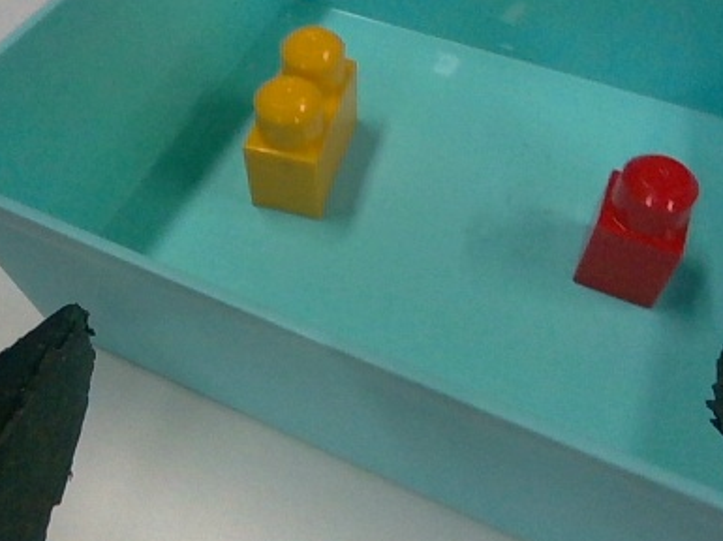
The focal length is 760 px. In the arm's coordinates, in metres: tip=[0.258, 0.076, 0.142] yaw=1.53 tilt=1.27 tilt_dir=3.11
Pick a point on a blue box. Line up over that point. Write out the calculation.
Blue box: at (342, 348)
Where the gripper would land: below the picture
Error right in the picture ≈ -0.010 m
Error up in the picture ≈ 0.030 m
Picture right, in the arm's axes = (cos(yaw), sin(yaw)) = (cos(1.53), sin(1.53)) = (0.041, 0.999)
Picture up, in the arm's axes = (-sin(yaw), cos(yaw)) = (-0.999, 0.041)
Move = error right * picture right + error up * picture up = -0.010 * (0.041, 0.999) + 0.030 * (-0.999, 0.041) = (-0.030, -0.009) m
Goal = tip + move = (0.258, 0.076) + (-0.030, -0.009) = (0.228, 0.067) m
Length of the move = sqrt((-0.030)^2 + (-0.009)^2) = 0.031 m
Lined up to begin with (within 0.02 m)? 0.031 >= 0.02, so no
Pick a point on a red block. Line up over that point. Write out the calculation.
Red block: at (635, 230)
Where the gripper would land: below the picture
Error right in the picture ≈ 0.090 m
Error up in the picture ≈ 0.110 m
Picture right, in the arm's axes = (cos(yaw), sin(yaw)) = (cos(1.53), sin(1.53)) = (0.041, 0.999)
Picture up, in the arm's axes = (-sin(yaw), cos(yaw)) = (-0.999, 0.041)
Move = error right * picture right + error up * picture up = 0.090 * (0.041, 0.999) + 0.110 * (-0.999, 0.041) = (-0.106, 0.094) m
Goal = tip + move = (0.258, 0.076) + (-0.106, 0.094) = (0.152, 0.170) m
Length of the move = sqrt((-0.106)^2 + 0.094^2) = 0.142 m
Lined up to begin with (within 0.02 m)? 0.142 >= 0.02, so no
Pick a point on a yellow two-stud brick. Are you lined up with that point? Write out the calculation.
Yellow two-stud brick: at (303, 123)
Where the gripper would land: below the picture
Error right in the picture ≈ -0.027 m
Error up in the picture ≈ 0.146 m
Picture right, in the arm's axes = (cos(yaw), sin(yaw)) = (cos(1.53), sin(1.53)) = (0.041, 0.999)
Picture up, in the arm's axes = (-sin(yaw), cos(yaw)) = (-0.999, 0.041)
Move = error right * picture right + error up * picture up = -0.027 * (0.041, 0.999) + 0.146 * (-0.999, 0.041) = (-0.147, -0.021) m
Goal = tip + move = (0.258, 0.076) + (-0.147, -0.021) = (0.111, 0.055) m
Length of the move = sqrt((-0.147)^2 + (-0.021)^2) = 0.148 m
Lined up (within 0.02 m)? 0.148 >= 0.02, so no
